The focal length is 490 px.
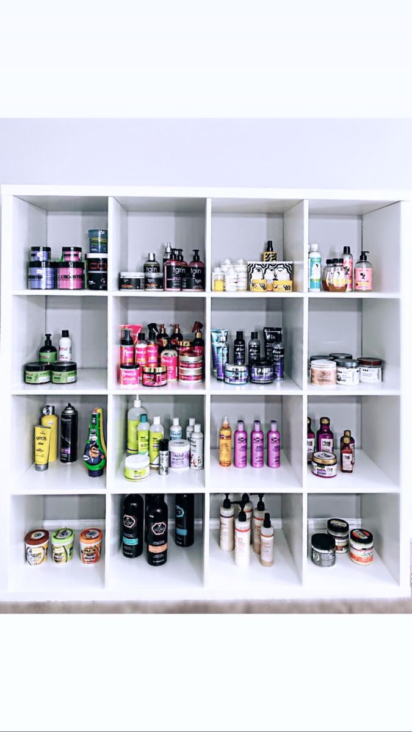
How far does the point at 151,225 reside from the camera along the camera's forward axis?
84.4 inches

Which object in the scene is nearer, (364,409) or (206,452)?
(206,452)

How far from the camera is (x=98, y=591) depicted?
6.09 ft

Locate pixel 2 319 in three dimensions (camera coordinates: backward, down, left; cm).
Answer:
(-182, -17, 76)

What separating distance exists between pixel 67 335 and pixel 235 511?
108cm

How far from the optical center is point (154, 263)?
1921mm

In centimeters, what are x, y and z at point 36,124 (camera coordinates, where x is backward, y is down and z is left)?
(-209, -104, 73)

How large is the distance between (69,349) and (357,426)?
1331mm

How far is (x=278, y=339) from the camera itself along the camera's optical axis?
2.10m

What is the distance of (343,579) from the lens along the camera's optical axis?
192 cm

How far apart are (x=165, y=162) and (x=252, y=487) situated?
1411mm

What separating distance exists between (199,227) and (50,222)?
2.14 ft

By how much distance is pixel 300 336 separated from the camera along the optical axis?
73.9 inches

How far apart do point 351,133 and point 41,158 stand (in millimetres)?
1351

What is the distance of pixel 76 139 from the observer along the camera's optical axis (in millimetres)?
2100

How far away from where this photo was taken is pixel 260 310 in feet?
7.15

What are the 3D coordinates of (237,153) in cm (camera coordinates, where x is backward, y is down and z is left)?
(-211, -92, -14)

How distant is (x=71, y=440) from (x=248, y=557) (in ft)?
2.91

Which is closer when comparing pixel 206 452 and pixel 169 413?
pixel 206 452

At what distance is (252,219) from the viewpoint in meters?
2.15
